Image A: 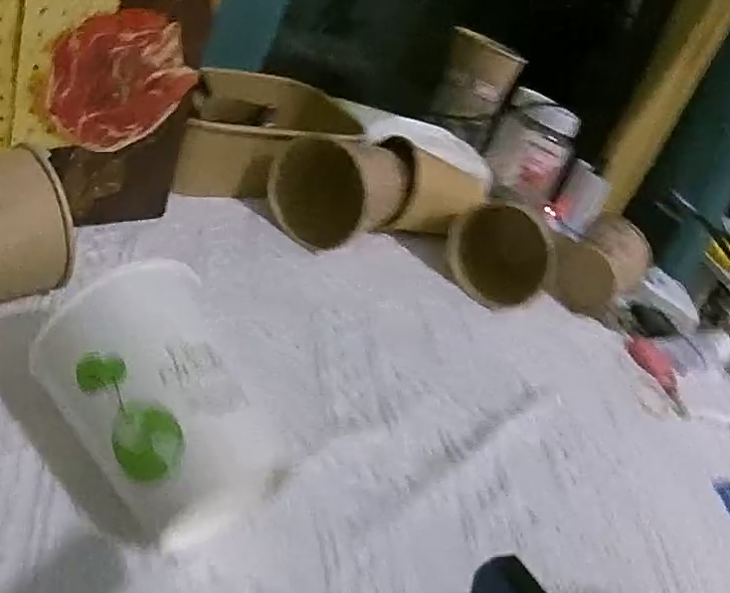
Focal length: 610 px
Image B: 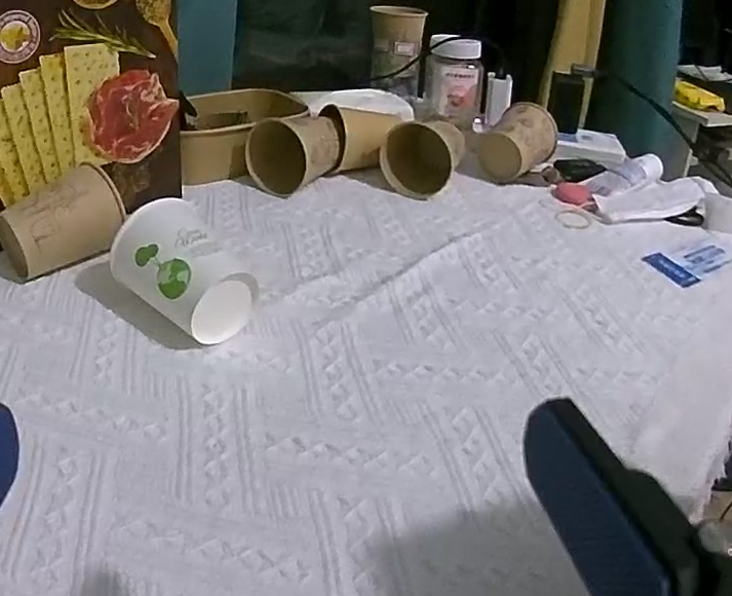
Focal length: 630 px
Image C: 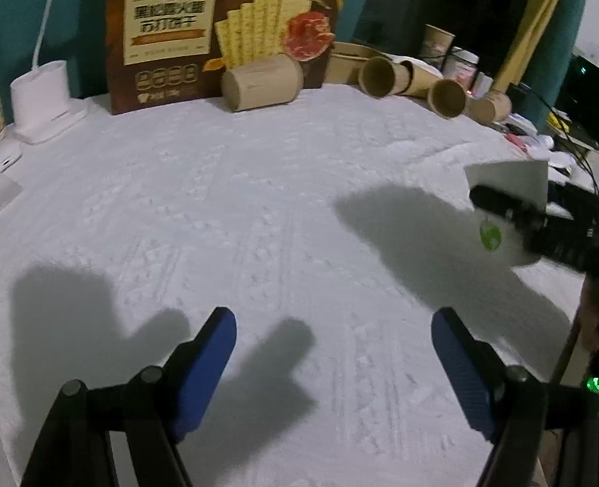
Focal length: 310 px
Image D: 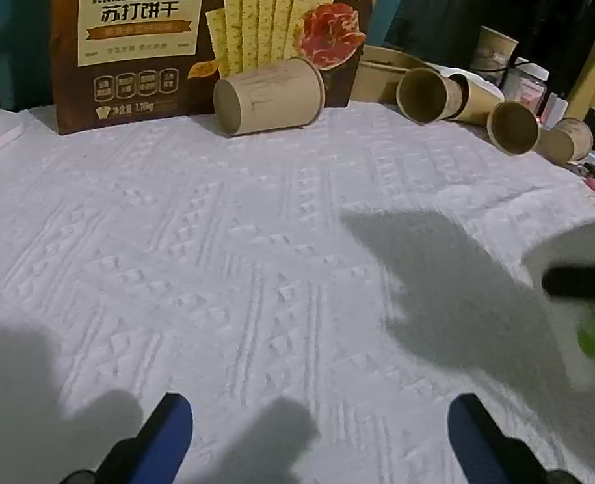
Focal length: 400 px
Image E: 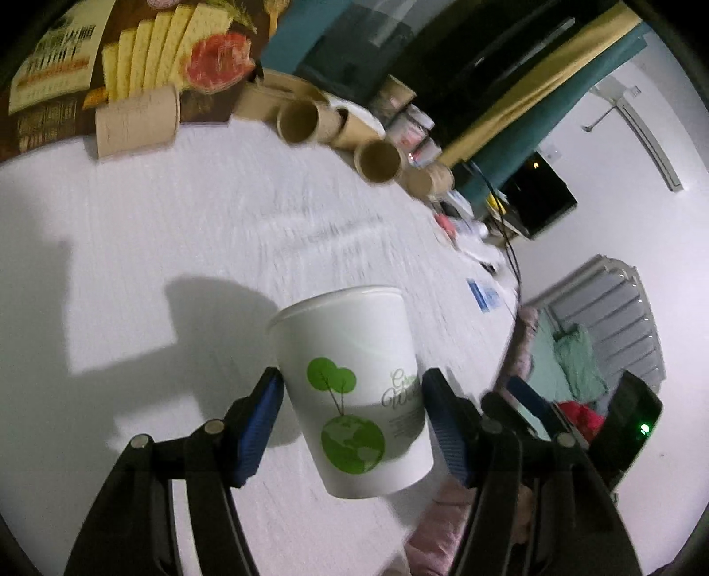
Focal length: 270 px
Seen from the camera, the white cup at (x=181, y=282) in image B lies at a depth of 36.3 cm.
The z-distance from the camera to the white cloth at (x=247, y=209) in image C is 23.8 cm.
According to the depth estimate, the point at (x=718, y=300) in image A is 118.2 cm from the camera.
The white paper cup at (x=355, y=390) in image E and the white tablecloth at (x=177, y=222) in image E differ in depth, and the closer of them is the white paper cup.
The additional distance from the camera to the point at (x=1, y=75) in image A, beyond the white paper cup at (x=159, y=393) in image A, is 5.8 cm.
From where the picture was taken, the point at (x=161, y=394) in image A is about 17.5 cm away.
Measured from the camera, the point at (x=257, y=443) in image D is 14.8 cm away.
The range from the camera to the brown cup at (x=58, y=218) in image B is 40.8 cm.
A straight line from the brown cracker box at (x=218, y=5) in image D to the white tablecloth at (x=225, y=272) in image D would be 25.7 cm long.
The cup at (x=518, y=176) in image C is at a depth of 16.8 cm.
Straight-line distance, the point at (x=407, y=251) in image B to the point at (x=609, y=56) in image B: 87.8 cm.
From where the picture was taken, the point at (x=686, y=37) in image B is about 151.5 cm away.
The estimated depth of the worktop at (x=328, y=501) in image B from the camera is 29.7 cm.
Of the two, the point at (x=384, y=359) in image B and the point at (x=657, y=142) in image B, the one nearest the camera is the point at (x=384, y=359) in image B.
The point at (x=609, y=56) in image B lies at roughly 112.8 cm from the camera.
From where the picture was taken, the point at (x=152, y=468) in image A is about 16.8 cm away.
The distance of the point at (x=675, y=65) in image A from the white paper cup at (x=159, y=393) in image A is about 98.7 cm.
